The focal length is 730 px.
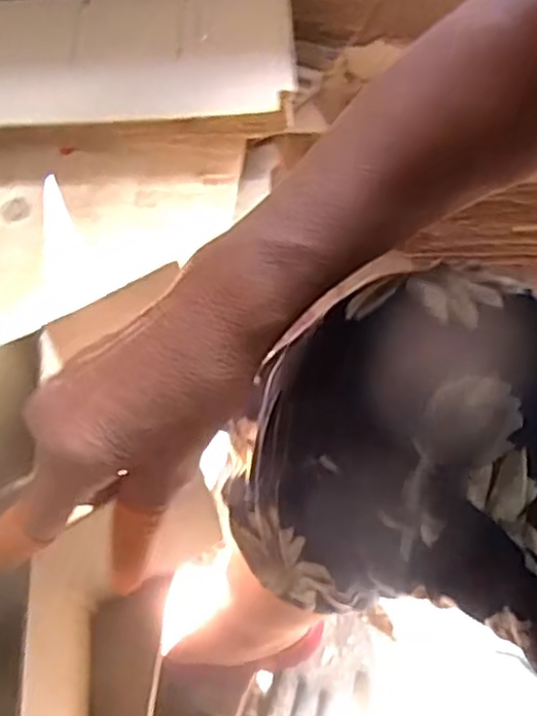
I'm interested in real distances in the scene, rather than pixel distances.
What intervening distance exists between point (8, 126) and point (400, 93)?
16.16 inches

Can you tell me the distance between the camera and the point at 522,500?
289 millimetres

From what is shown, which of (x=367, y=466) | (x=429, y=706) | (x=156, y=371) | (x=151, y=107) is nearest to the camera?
(x=156, y=371)

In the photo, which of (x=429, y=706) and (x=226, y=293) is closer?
(x=226, y=293)

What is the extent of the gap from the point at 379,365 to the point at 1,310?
13.92 inches

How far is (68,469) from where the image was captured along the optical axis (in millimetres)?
266

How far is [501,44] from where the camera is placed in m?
0.28

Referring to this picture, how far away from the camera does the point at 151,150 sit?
2.008 ft

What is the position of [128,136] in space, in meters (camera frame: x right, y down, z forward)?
(-0.116, -0.183, 0.599)

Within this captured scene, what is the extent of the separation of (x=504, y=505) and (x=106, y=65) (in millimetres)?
498

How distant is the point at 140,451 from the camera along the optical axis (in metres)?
0.27

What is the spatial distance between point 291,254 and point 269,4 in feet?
1.45

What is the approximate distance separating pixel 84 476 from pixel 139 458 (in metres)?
0.02

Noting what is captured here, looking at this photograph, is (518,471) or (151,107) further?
(151,107)

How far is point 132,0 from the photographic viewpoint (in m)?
0.62

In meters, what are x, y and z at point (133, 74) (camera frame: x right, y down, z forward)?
(-0.113, -0.235, 0.603)

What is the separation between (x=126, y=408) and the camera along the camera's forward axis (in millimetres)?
268

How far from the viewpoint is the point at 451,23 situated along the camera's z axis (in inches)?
11.17

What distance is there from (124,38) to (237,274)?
0.44 metres

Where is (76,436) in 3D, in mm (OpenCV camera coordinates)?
(-70, 29, 264)

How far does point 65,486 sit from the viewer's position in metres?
0.27

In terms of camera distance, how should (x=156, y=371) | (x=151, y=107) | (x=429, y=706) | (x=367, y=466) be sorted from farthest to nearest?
(x=429, y=706), (x=151, y=107), (x=367, y=466), (x=156, y=371)
